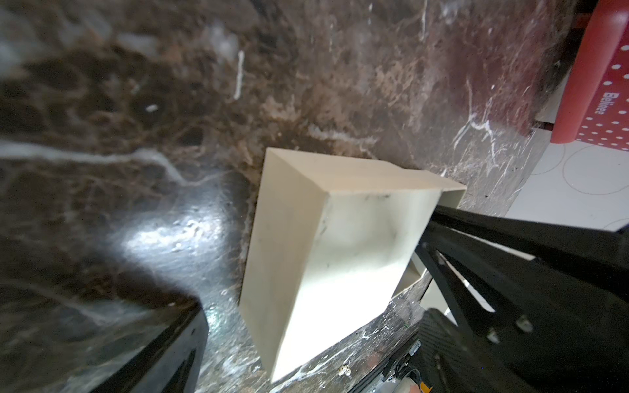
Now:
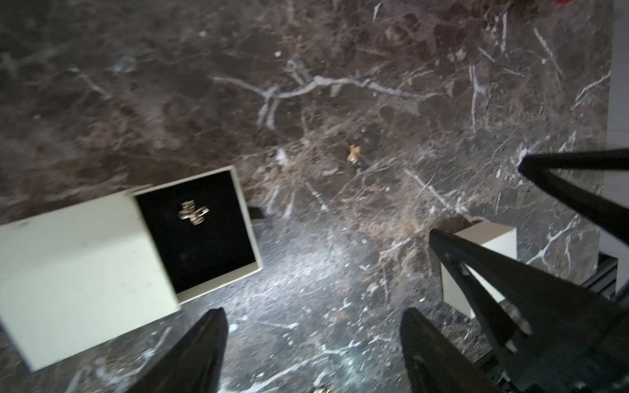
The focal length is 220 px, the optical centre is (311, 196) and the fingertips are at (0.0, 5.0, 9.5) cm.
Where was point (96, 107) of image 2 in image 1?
[409, 43]
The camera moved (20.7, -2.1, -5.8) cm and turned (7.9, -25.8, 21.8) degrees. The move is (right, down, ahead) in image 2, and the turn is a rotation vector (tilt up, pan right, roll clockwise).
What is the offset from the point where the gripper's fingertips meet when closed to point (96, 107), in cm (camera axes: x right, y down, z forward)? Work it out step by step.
Match in image 1: (409, 43)
Lens distortion: small
With the camera's turn undone = (409, 43) rotated by (-7.9, 25.8, -21.8) degrees = (462, 1)
Disparity in x = 462 - 96 = 366 px
Pixels from centre = 462 - 311 = 151 px
Depth = (focal length × move right - pixels from centre × move ahead) / disparity = (220 × 20.7 - 151 × (-5.8)) / 366 = (4554 - (-875.8)) / 366 = 5429.8 / 366 = 14.8 cm
Right of the camera ≈ -14.5 cm
Down from the camera ≈ -5.6 cm
From the fingertips = (right, down, depth) - fingertips = (-14.5, -5.6, 14.8) - (0.0, 5.0, 9.5) = (-14.5, -10.6, 5.3) cm
Is that point where the fingertips would close? no
